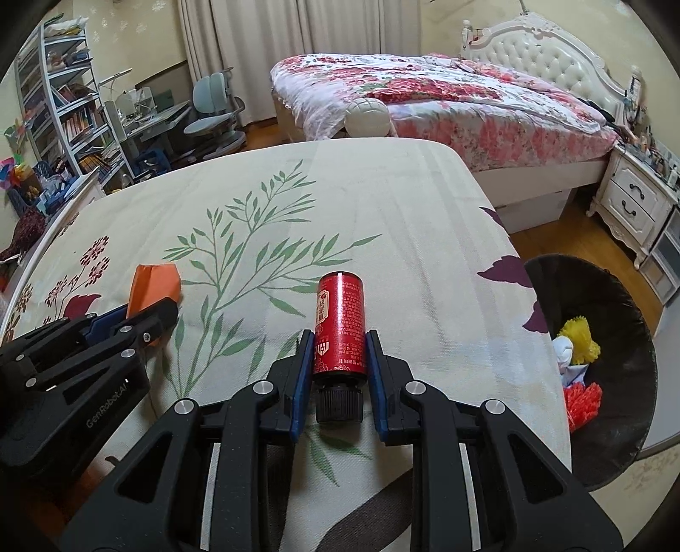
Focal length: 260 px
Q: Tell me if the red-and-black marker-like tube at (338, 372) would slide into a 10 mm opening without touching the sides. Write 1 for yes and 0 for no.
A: 0
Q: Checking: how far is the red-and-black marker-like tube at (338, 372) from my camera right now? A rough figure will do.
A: It's roughly 4 in from the lens.
